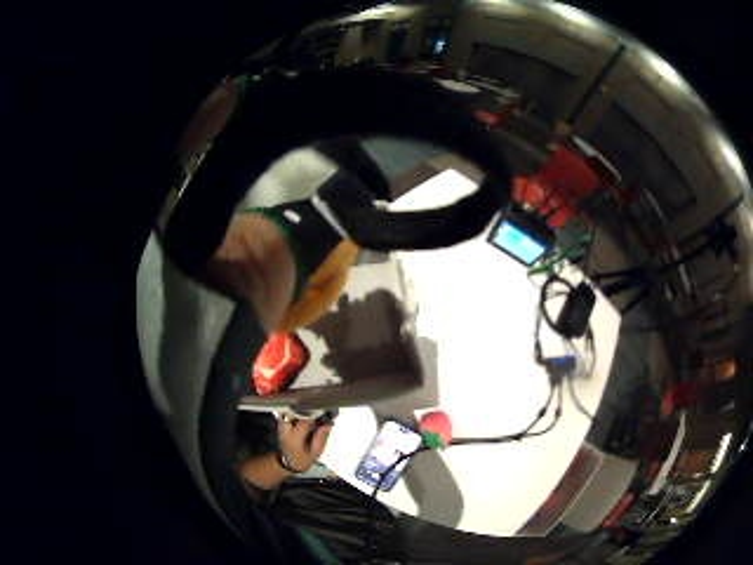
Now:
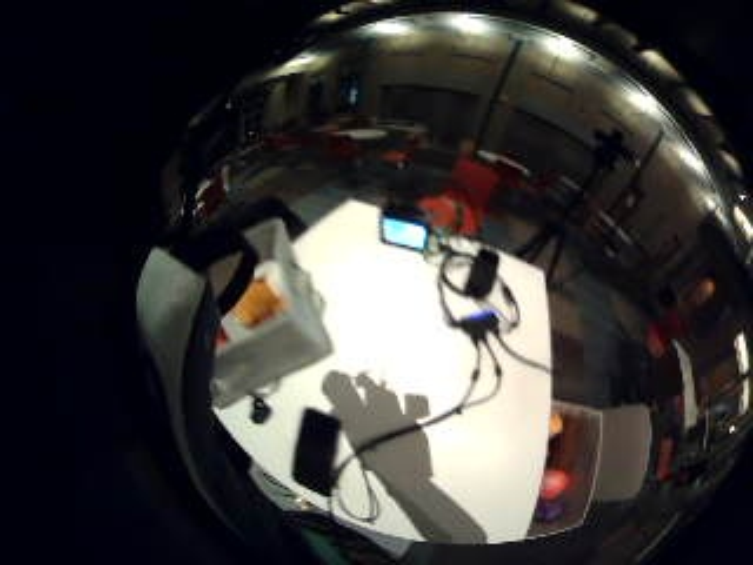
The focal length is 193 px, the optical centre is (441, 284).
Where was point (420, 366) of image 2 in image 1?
[500, 394]
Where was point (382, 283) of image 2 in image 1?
[483, 297]
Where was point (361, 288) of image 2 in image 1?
[459, 297]
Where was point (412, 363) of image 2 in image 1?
[494, 390]
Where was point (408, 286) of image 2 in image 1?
[508, 307]
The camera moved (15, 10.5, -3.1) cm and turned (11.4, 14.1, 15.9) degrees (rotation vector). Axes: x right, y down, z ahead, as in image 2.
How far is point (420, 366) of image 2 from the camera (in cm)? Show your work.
Match in image 1: (500, 394)
Lens distortion: too large to triangulate
Depth ≈ 36.1 cm
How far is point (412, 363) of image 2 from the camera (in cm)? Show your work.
Match in image 1: (494, 390)
Lens distortion: too large to triangulate
Depth ≈ 36.2 cm
